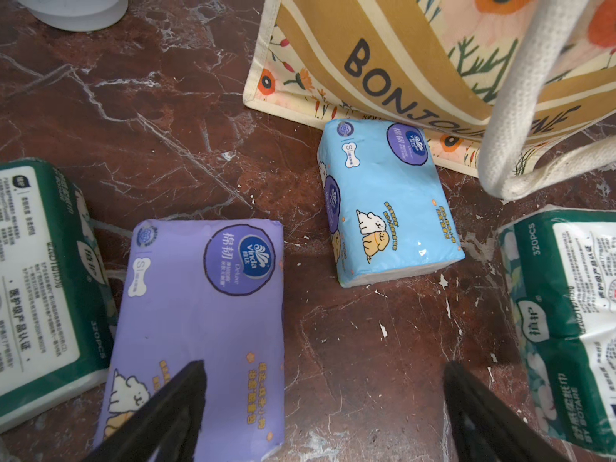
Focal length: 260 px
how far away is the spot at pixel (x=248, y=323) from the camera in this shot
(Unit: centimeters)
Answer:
Estimated at 16.3 cm.
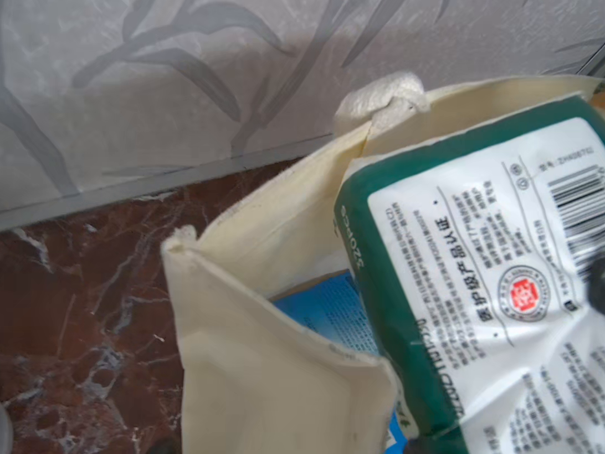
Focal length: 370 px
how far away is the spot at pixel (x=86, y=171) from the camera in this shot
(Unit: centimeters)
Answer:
Estimated at 42.3 cm.
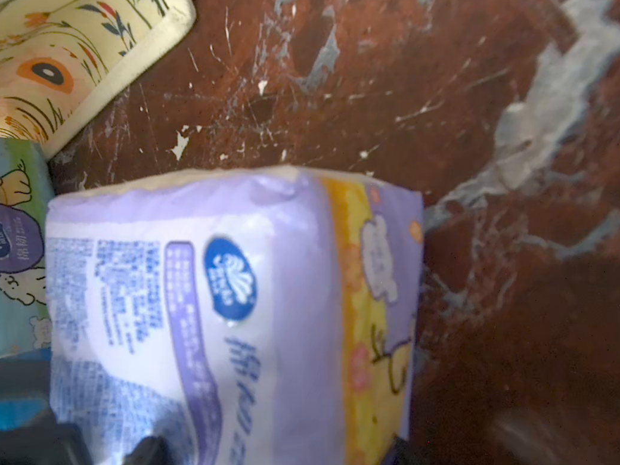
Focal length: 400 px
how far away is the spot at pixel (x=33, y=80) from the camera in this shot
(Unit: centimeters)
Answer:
Estimated at 22.2 cm.
